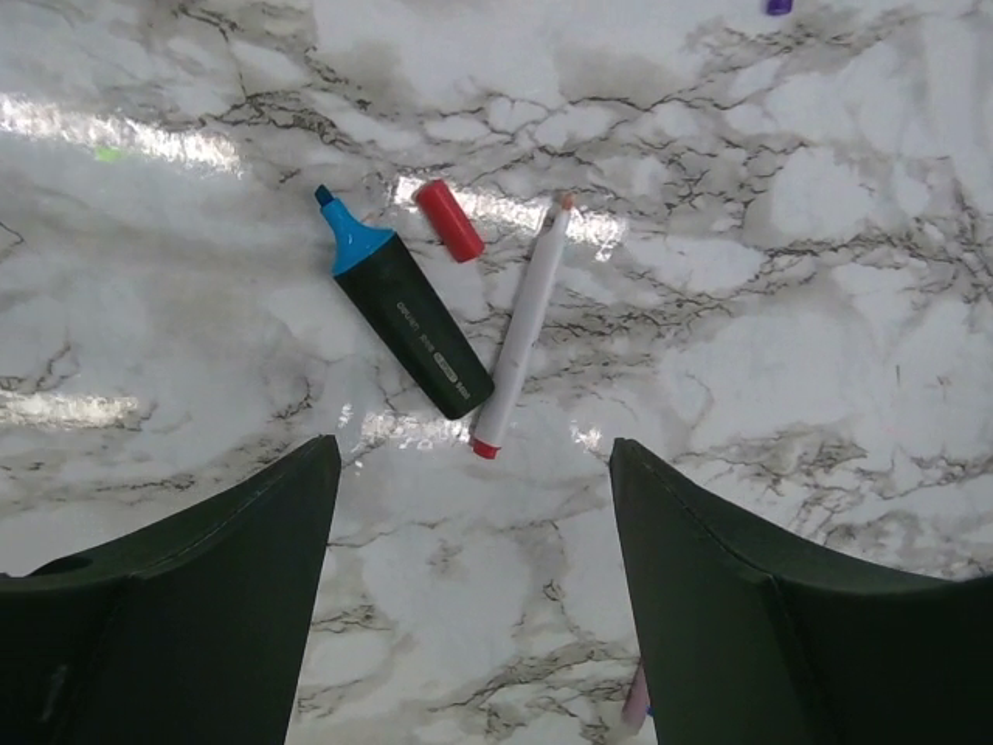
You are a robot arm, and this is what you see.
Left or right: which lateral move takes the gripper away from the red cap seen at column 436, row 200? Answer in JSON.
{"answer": "right"}
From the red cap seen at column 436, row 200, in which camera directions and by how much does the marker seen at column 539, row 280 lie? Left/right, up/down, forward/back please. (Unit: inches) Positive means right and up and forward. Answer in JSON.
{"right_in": 1.5, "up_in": -1.0, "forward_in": 0.9}
